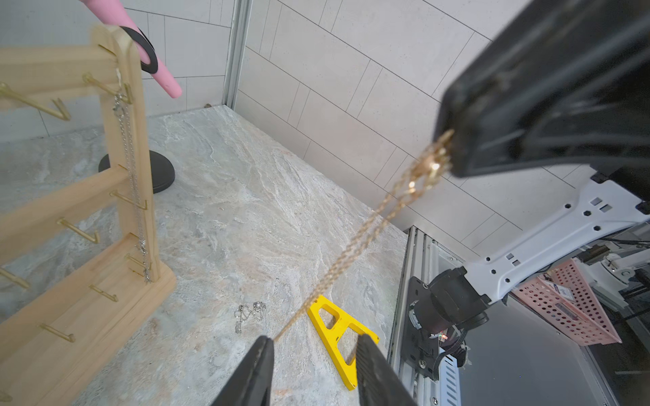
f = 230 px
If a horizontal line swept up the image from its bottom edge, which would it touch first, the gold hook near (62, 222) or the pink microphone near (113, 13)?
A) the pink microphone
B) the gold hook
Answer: B)
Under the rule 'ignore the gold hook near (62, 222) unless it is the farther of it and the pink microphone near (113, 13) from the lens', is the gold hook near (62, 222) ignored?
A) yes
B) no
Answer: A)
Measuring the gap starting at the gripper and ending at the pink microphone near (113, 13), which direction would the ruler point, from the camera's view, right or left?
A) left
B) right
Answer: A)
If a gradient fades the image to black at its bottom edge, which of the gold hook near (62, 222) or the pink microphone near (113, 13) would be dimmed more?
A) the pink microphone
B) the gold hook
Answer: B)
